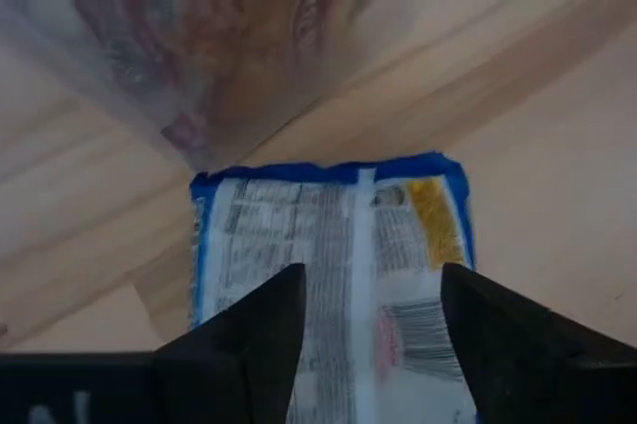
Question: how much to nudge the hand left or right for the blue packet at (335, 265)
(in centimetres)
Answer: left by 1.3 cm

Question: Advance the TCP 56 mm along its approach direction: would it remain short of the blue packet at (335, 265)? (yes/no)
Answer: no

